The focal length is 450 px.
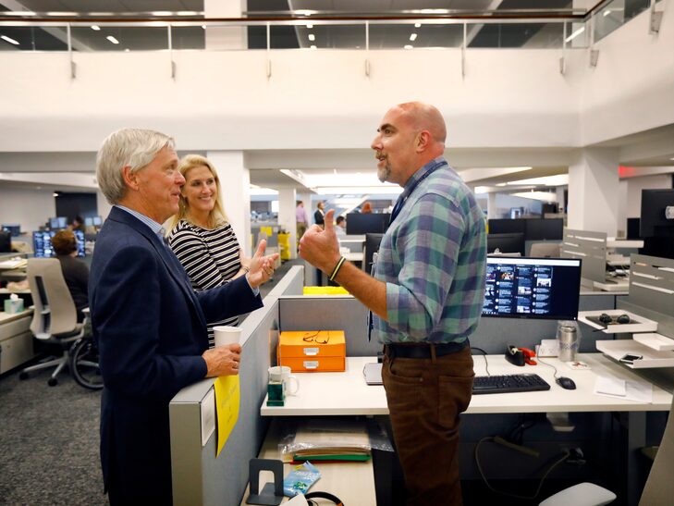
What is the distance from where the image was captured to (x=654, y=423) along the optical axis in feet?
7.07

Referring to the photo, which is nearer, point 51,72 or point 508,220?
point 51,72

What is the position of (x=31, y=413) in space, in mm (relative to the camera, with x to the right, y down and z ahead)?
(-2067, 1084, 3057)

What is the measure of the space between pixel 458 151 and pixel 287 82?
2012 millimetres

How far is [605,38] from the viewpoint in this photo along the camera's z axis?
4117mm

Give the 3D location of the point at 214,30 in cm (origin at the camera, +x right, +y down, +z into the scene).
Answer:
(-130, -237, 479)

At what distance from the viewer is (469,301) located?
3.77 feet

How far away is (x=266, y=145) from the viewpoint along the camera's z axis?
4.65m

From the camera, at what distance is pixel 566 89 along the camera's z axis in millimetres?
4520

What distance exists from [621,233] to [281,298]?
7727 millimetres

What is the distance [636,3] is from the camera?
3667mm

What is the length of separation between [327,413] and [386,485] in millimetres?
380

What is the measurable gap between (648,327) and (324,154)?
157 inches

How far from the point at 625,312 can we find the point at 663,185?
35.6 ft

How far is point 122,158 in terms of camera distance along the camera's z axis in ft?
3.30

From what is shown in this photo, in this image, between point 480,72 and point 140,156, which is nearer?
point 140,156

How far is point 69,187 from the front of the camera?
11965 mm

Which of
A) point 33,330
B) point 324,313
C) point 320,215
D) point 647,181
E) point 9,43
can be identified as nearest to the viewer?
point 324,313

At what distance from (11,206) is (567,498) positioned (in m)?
15.3

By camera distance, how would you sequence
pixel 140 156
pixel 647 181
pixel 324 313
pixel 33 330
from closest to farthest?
1. pixel 140 156
2. pixel 324 313
3. pixel 33 330
4. pixel 647 181

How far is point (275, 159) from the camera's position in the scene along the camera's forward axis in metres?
5.21

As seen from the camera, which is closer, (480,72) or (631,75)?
(631,75)

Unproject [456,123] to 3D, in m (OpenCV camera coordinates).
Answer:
(1.21, -1.31, 4.54)
